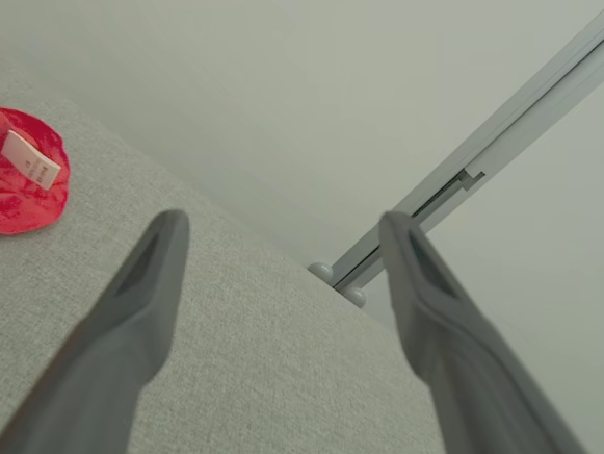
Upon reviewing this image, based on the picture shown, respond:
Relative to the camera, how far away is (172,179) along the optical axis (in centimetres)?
43.5

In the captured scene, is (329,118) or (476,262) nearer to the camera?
(329,118)

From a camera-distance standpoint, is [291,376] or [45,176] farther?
[291,376]

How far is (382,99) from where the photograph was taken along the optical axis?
66.7cm

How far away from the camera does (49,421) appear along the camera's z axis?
6.5cm

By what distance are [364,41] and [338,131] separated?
0.12 meters

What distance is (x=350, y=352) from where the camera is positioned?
41.7 centimetres

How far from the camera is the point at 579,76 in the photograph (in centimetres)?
63.8

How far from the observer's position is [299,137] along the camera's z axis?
700mm

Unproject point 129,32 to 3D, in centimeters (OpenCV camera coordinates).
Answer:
(-22.5, -25.3, 64.7)

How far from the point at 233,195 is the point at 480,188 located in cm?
35.6

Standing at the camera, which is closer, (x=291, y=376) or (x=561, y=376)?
(x=291, y=376)

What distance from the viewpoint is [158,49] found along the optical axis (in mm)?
654

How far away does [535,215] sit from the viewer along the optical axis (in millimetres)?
732

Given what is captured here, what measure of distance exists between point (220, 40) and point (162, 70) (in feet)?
0.30

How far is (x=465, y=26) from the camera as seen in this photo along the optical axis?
61.6 cm

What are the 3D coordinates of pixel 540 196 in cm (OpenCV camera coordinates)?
(33.8, -4.3, 71.9)

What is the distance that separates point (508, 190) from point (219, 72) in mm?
434

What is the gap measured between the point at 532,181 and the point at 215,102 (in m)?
0.45

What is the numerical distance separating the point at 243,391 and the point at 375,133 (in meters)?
0.47

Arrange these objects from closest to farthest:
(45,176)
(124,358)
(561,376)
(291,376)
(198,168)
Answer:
(124,358) → (45,176) → (291,376) → (198,168) → (561,376)

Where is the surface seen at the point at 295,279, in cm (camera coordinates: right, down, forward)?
(-0.5, 4.6, 45.1)

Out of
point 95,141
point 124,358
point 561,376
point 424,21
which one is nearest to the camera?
point 124,358
